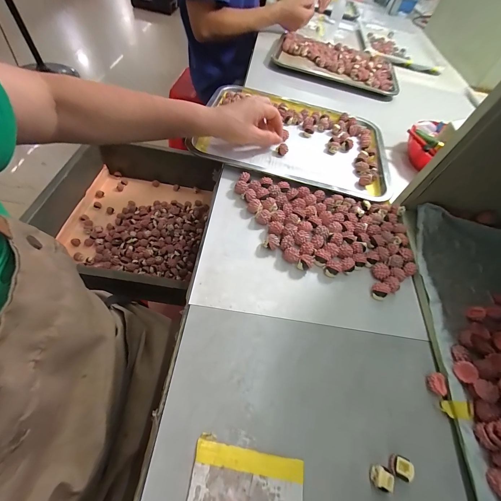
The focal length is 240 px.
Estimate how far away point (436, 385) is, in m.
0.251
